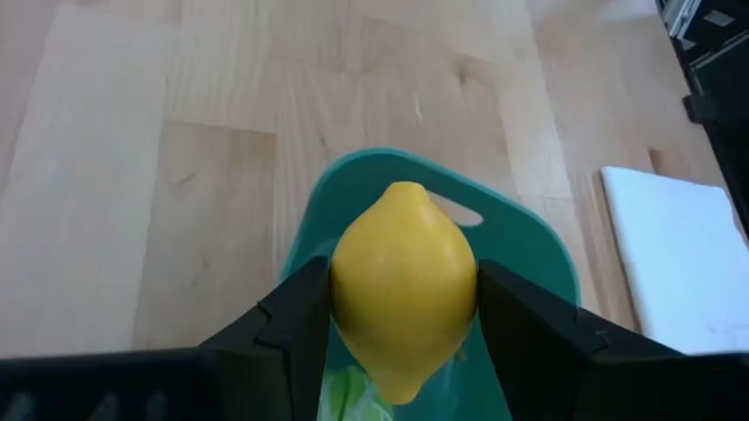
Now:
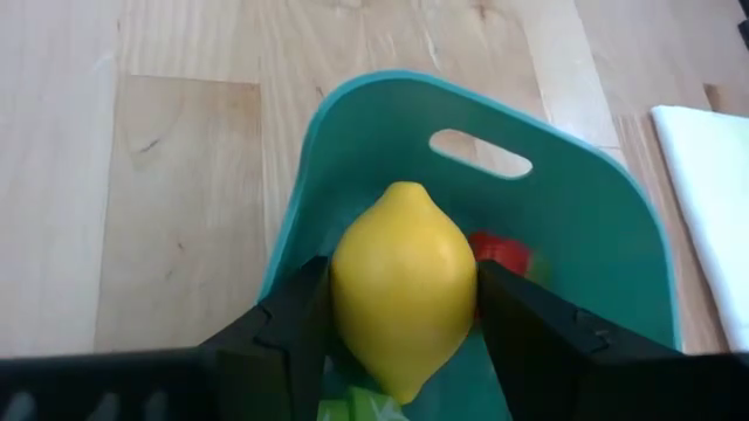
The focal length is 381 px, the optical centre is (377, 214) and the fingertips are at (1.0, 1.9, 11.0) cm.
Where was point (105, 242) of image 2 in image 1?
[146, 254]
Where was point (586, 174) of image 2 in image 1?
[522, 229]
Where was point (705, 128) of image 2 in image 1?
[644, 186]
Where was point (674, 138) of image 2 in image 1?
[618, 193]
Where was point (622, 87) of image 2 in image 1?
[578, 148]
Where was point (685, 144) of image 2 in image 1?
[626, 199]
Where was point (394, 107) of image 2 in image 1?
[380, 171]
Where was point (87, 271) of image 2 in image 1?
[129, 278]
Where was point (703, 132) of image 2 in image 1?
[643, 190]
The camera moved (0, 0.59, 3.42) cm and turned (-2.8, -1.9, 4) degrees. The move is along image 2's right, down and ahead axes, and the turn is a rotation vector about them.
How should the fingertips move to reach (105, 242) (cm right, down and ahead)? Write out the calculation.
In image 1: (146, 254)
Lens distortion: small
With the camera's turn undone = (146, 254) rotated by (2.8, 1.9, -4) degrees = (167, 250)
Shift in x = 167 - 105 = 62 px
Pixels from centre = 167 - 377 = -210 px
Depth = (focal length * move right - pixels from centre * move ahead) / shift = (381 * 0 - (-210) * 3.42) / 62 = (0 - (-718.2)) / 62 = 718.2 / 62 = 11.6 cm
Right of the camera = (x - centre x) * depth / focal length = (105 - 377) * 11.6 / 381 = -8.3 cm
Down from the camera = (y - centre y) * depth / focal length = (242 - 214) * 11.6 / 381 = 0.9 cm
Offset = (right, down, depth) - fingertips = (-8.3, 0.9, 11.6) - (1.0, 1.9, 11.0) = (-9.3, -1.0, 0.6) cm
Would closing now pinch that exact spot? no
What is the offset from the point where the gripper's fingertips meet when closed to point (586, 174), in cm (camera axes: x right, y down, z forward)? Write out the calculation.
In image 1: (522, 229)
Lens distortion: small
With the camera's turn undone = (522, 229) rotated by (2.8, 1.9, -4) degrees = (537, 200)
Shift in x = 537 - 586 = -49 px
Pixels from centre = 537 - 377 = 160 px
Depth = (focal length * move right - pixels from centre * move ahead) / shift = (381 * 0 - 160 * 3.42) / (-49) = (0 - 547.2) / (-49) = -547.2 / (-49) = 11.2 cm
Right of the camera = (x - centre x) * depth / focal length = (586 - 377) * 11.2 / 381 = 6.1 cm
Down from the camera = (y - centre y) * depth / focal length = (174 - 214) * 11.2 / 381 = -1.2 cm
Offset = (right, down, depth) - fingertips = (6.1, -1.2, 11.2) - (1.0, 1.9, 11.0) = (5.1, -3.1, 0.2) cm
Would closing now pinch that exact spot? no
